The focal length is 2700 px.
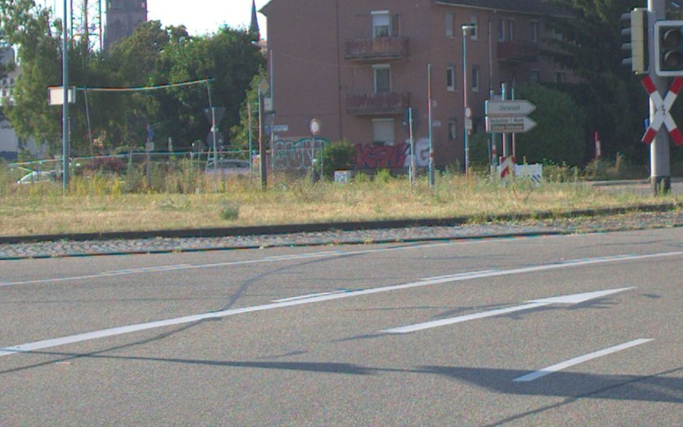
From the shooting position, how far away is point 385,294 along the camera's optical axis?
2421 cm

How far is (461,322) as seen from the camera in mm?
20848

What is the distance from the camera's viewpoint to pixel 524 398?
50.9ft

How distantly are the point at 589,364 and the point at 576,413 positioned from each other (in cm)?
279

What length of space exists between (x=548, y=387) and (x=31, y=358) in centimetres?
406

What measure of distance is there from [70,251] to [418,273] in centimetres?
559

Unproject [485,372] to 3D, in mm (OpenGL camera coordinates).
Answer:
(912, -1002, -17096)

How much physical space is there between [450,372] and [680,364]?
5.13 ft

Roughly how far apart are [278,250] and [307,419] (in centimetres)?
1670

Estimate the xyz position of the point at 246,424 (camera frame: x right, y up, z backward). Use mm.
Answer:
(-503, -1103, -14285)

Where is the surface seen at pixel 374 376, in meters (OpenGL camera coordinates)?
(0.21, -1.01, -16.83)

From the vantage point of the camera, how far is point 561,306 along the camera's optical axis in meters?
22.4

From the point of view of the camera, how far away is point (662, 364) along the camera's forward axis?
17.5 m

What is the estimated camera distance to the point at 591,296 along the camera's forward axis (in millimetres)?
23422

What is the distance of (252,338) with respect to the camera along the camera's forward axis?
19.6 m

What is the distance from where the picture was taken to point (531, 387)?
16.0 m

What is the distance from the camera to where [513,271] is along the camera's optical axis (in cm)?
2710
